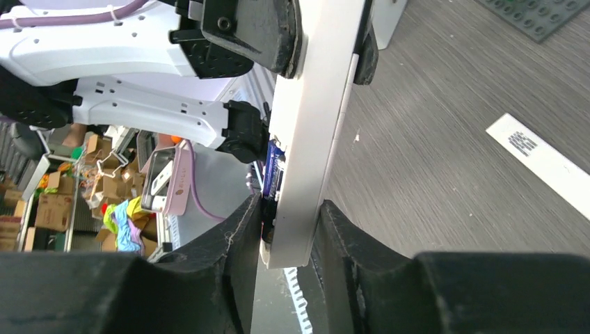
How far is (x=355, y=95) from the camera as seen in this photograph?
0.497 metres

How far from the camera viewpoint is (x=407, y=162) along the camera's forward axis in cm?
40.9

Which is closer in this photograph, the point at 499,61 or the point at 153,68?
the point at 153,68

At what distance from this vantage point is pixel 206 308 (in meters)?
0.060

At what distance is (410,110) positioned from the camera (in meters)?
0.422

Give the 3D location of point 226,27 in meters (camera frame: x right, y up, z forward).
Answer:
(-0.036, 0.072, 0.154)

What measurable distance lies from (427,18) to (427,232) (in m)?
0.306

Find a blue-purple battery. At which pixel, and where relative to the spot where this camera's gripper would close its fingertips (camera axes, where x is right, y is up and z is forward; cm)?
(274, 167), offset (-0.6, 1.7, -2.0)

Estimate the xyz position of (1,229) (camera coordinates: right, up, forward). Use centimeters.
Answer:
(-279.0, -58.5, 282.4)

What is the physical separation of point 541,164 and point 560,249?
8.4cm

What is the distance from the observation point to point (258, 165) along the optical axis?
2.071 feet

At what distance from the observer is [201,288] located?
5.5 cm

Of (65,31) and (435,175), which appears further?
(435,175)

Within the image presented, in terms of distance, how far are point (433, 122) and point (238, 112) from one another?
11.25 inches

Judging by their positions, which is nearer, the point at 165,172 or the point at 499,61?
the point at 499,61

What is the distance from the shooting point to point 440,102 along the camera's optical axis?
39.5cm

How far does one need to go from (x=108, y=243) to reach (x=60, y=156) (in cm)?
187.0

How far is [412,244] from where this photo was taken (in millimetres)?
379
